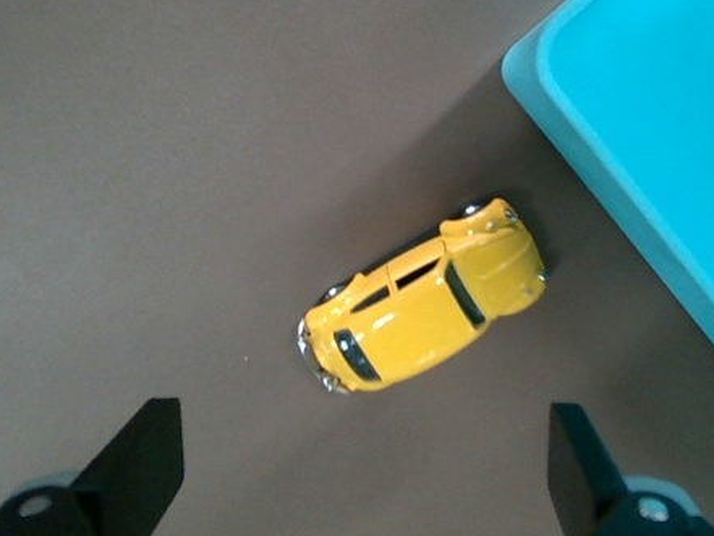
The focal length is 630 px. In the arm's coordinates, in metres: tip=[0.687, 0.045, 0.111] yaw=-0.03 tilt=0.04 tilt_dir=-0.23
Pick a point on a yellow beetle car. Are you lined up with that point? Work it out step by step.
Yellow beetle car: at (405, 314)
Spot straight below the gripper: (373, 314)
Offset right in the picture ≈ 0.012 m
Offset up in the picture ≈ 0.000 m
Picture right, in the arm's axes = (cos(yaw), sin(yaw)) = (cos(-0.03), sin(-0.03)) = (1.000, -0.030)
Picture up, in the arm's axes = (-sin(yaw), cos(yaw)) = (0.030, 1.000)
Move = offset right × picture right + offset up × picture up = 0.012 × (1.000, -0.030) + 0.000 × (0.030, 1.000) = (0.012, 0.000) m
New position = tip + move = (0.687, 0.045) + (0.012, 0.000) = (0.699, 0.045) m
Distance to move = √(0.012² + 0.000²) = 0.012 m
Lined up (within 0.02 m)? 0.012 < 0.02, so yes
